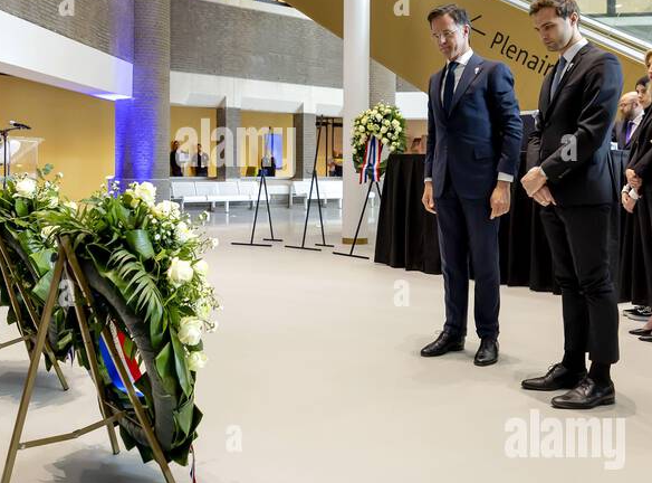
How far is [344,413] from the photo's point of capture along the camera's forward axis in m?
3.46

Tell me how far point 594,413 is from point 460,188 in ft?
4.55

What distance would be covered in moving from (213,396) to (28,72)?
27.8ft

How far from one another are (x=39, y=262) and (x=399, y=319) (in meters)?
3.08

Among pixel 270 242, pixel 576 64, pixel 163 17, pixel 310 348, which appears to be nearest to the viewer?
pixel 576 64

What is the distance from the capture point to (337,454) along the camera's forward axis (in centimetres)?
296

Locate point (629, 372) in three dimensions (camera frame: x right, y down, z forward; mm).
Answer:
(1629, 707, 4356)

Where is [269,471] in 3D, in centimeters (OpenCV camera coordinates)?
(-22, 84, 278)

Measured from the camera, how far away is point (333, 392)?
148 inches

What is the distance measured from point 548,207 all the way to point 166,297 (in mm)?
2244

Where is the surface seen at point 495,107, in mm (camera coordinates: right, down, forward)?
(922, -750, 4257)

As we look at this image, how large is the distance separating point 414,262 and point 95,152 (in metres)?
9.79

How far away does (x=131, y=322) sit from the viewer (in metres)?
2.21

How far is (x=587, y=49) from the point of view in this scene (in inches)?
146

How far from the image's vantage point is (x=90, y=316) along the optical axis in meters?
2.39

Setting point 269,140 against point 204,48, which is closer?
point 204,48

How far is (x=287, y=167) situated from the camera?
20000 millimetres

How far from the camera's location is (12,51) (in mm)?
9661

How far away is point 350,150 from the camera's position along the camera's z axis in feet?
31.1

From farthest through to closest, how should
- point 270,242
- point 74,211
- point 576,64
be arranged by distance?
point 270,242
point 576,64
point 74,211

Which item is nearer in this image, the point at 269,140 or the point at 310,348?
the point at 310,348

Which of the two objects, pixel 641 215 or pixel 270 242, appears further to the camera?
pixel 270 242

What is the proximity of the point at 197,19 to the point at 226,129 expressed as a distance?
2.88 metres
